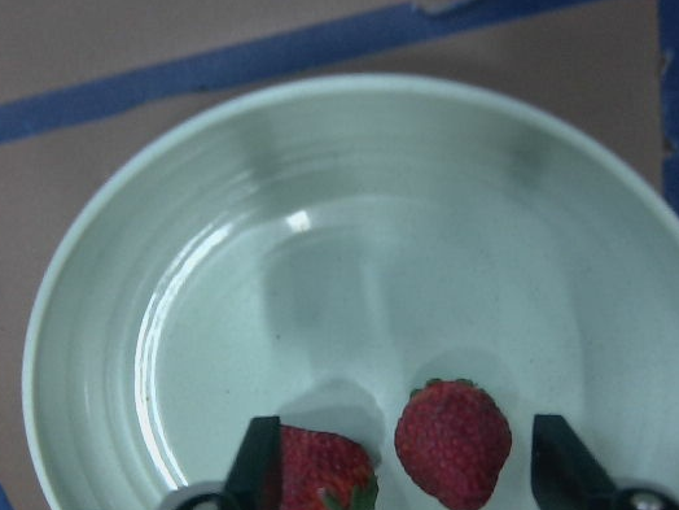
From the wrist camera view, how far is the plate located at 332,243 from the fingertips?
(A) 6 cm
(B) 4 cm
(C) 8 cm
A
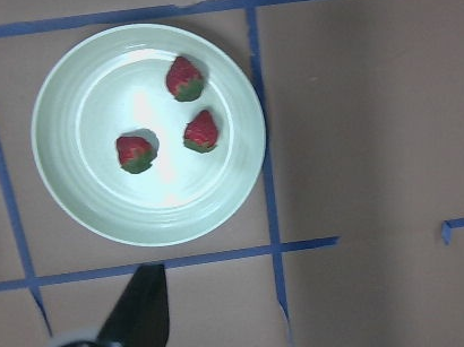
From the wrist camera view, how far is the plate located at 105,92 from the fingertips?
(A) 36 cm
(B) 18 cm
A
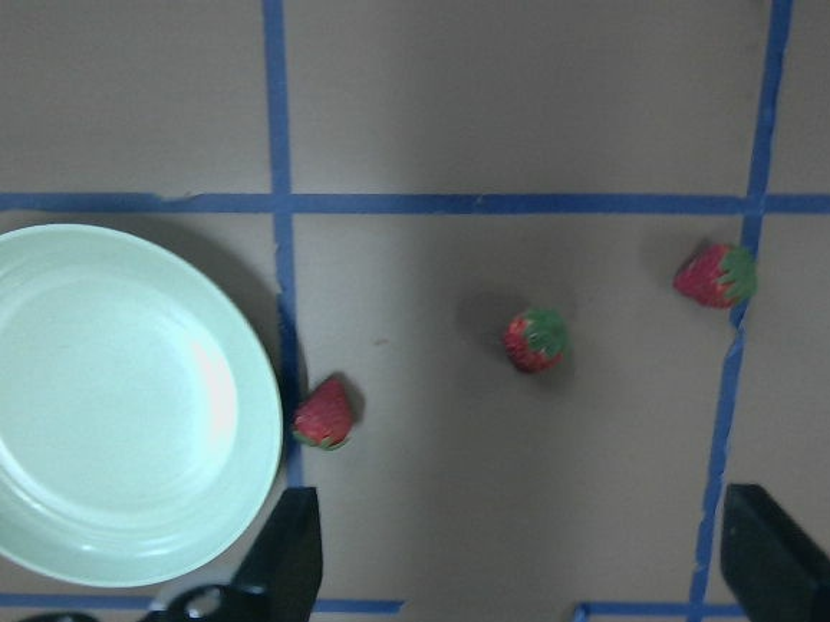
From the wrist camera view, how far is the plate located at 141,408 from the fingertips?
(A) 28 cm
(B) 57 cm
A
